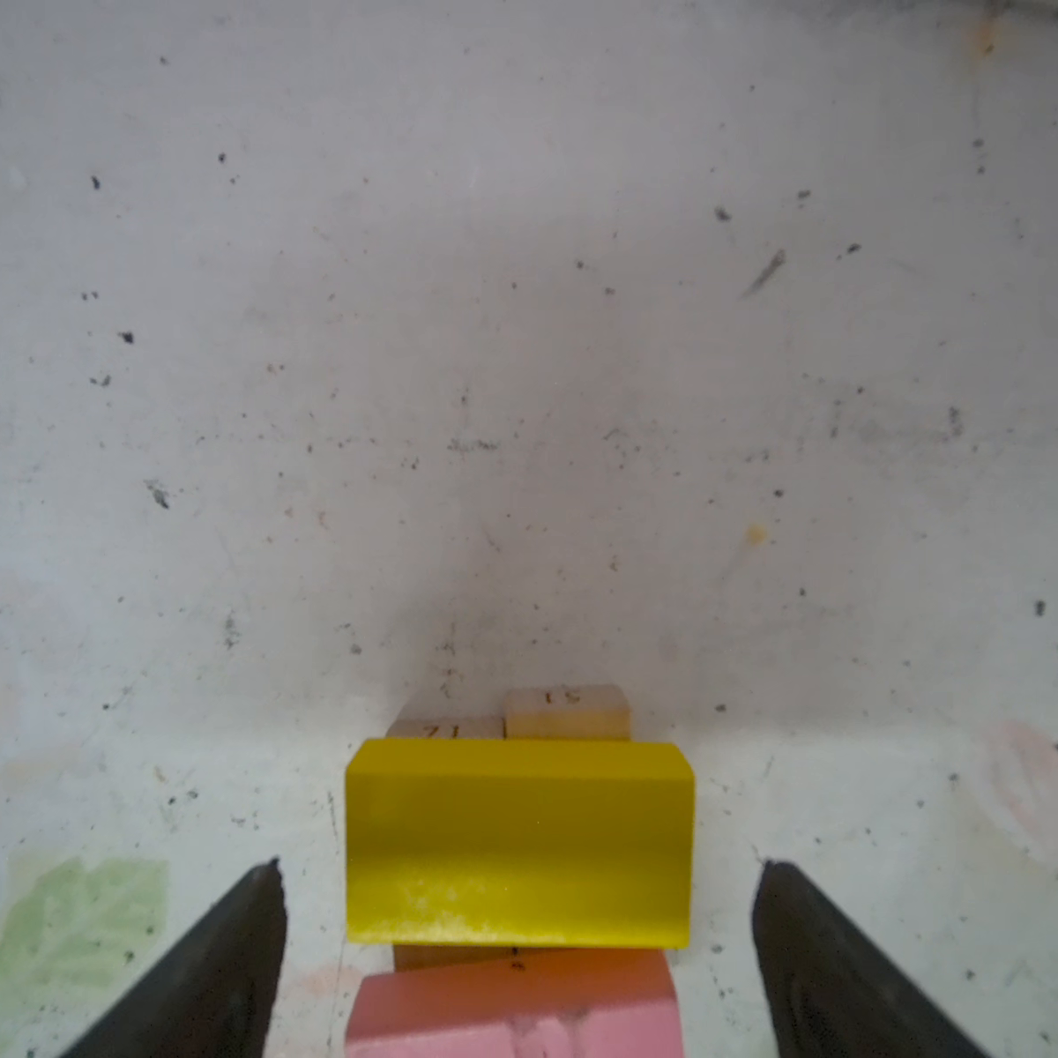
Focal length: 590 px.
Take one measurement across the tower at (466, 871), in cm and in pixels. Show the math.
Real size ≈ 5.9 cm
Opposite edges: (347, 871), (689, 871)
Size in the image = 689 - 347 = 342 px
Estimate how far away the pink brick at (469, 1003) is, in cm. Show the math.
Real size ≈ 6.0 cm
Opposite edges: (354, 1003), (678, 1003)
Size in the image = 678 - 354 = 324 px
Depth = focal length · real size / size in the image = 590 · 6.0 / 324 = 10.9 cm
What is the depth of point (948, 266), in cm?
12.2
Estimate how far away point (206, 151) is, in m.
0.119
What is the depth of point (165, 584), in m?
0.127
